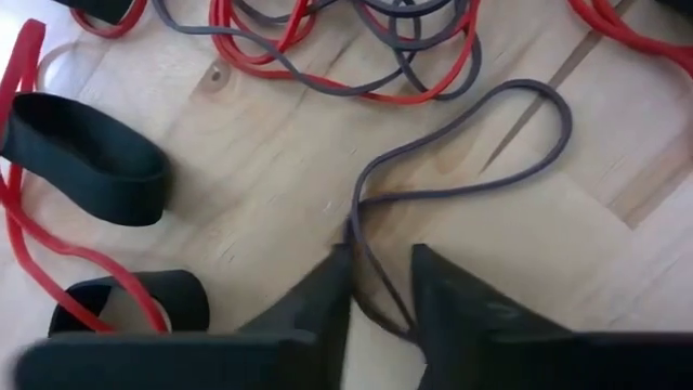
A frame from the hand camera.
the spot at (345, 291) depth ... 7.3 centimetres
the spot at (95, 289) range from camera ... 11.2 centimetres
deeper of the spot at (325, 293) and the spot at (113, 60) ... the spot at (113, 60)
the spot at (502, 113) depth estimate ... 10.1 centimetres
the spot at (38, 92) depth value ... 11.1 centimetres
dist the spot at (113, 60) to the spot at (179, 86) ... 2.5 centimetres
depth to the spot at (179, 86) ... 11.3 centimetres
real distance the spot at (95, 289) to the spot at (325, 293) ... 8.7 centimetres
